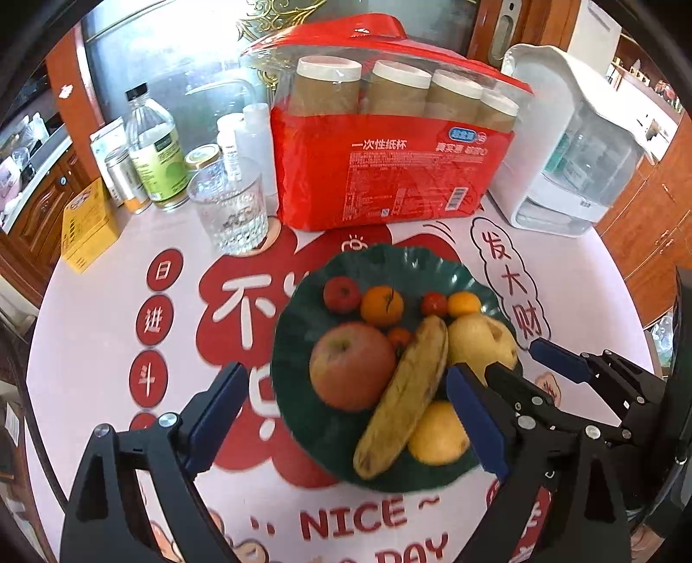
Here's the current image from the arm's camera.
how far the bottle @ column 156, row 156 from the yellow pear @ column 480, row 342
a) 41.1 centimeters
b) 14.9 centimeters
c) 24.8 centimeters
a
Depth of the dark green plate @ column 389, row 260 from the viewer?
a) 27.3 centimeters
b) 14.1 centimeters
a
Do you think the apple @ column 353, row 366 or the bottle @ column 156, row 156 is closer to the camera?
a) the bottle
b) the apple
b
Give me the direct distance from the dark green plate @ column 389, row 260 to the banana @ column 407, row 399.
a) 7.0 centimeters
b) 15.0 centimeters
b
